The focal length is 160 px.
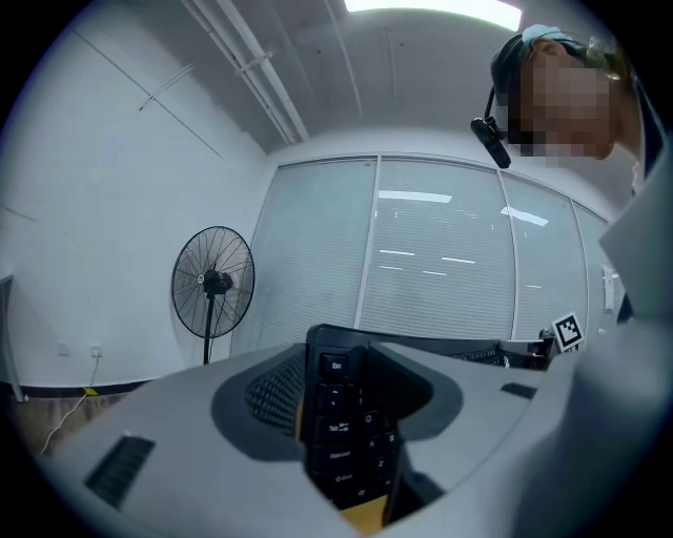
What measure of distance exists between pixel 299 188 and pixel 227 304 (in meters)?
1.149

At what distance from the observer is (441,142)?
106.9 centimetres

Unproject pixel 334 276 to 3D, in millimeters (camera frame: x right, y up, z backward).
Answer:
(-17, -57, -1098)

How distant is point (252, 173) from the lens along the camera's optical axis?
1.422 meters

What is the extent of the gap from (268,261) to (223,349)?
0.892m

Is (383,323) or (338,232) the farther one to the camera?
(338,232)

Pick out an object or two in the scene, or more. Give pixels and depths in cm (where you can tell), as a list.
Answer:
- black pedestal fan (212, 281): 91.9 cm
- white wall (96, 222)

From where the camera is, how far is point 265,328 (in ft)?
3.791

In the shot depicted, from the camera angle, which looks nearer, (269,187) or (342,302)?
(342,302)

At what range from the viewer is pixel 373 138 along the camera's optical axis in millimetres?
1256

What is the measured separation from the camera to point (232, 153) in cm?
115.0

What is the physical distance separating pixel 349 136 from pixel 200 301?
6.476 feet

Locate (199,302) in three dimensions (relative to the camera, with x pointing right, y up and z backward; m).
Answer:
(-0.975, -0.236, -0.898)

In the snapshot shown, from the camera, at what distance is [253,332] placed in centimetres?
117.5

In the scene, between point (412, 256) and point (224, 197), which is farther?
point (224, 197)

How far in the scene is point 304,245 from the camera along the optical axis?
1213 millimetres

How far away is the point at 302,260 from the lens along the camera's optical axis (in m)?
1.191

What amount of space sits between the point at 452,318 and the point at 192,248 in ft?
5.853
